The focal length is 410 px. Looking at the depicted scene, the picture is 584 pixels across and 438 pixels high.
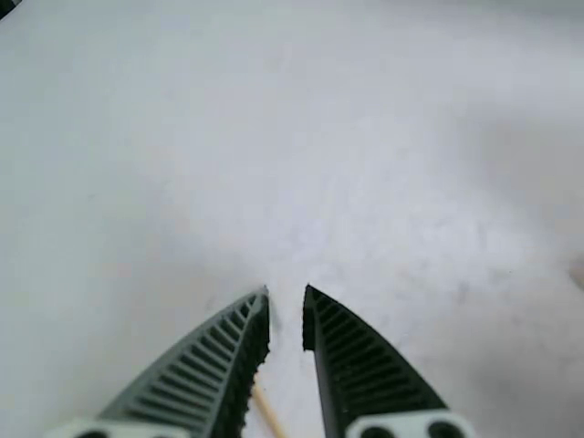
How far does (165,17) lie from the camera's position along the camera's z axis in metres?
0.371

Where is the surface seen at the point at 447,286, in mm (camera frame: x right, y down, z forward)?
(83, 35, 220)

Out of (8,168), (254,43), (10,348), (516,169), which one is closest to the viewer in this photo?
(10,348)

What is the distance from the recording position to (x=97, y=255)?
0.248 m

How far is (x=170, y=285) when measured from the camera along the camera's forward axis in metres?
0.233

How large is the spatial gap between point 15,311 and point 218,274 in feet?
0.381

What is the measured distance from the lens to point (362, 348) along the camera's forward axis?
0.329ft

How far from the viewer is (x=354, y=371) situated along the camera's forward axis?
0.304 ft

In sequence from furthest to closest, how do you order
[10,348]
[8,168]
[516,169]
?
[8,168] > [516,169] > [10,348]

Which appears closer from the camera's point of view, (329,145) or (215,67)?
(329,145)

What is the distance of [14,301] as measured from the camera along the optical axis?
23.7 cm

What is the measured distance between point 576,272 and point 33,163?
346 millimetres

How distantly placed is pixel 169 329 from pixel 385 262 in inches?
4.84

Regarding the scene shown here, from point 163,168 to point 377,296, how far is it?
16.3cm

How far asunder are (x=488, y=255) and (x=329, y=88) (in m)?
0.162

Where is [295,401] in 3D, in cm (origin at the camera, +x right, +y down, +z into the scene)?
(0.2, 8.6, 19.7)

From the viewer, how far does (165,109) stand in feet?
1.012

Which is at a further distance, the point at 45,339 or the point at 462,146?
the point at 462,146

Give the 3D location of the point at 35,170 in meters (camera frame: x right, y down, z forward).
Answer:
(-0.179, -0.035, 0.288)

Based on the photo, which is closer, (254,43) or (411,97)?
(411,97)

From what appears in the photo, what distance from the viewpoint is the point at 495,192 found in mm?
247

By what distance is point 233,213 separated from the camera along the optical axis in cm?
25.5

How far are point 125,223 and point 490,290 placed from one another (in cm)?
21.5
